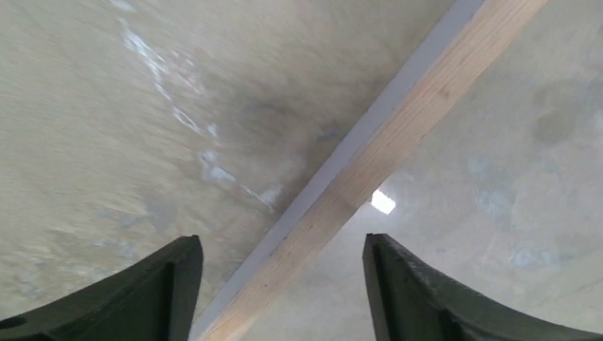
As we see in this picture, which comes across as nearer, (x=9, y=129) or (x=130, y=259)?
(x=9, y=129)

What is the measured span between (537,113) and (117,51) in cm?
15.2

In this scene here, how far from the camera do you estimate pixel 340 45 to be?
0.456 ft

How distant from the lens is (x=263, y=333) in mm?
208

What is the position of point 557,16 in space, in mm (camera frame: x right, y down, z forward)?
(83, -50, 131)

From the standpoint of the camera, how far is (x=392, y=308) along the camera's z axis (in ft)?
0.384

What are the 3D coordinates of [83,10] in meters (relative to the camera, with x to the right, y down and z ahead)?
(-0.074, -0.054, 0.138)

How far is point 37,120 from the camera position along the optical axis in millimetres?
159

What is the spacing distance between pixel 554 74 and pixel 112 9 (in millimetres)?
152

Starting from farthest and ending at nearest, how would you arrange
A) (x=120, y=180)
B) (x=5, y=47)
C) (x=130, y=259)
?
(x=130, y=259) > (x=120, y=180) > (x=5, y=47)

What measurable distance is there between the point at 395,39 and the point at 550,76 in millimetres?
56

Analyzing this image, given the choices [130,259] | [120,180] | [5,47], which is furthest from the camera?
[130,259]

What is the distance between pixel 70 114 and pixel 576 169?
0.196 metres

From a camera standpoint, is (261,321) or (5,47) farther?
(261,321)

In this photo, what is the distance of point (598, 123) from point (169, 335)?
0.162 meters

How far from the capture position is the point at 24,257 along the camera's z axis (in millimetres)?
194

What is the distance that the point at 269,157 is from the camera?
0.161 meters

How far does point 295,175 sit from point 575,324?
158 millimetres

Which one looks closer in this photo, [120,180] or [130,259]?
[120,180]

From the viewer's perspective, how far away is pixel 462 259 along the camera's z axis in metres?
0.180

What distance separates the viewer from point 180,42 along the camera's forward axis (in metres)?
0.142

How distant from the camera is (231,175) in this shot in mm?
165

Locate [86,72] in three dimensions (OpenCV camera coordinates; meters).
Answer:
(-0.078, -0.036, 0.148)
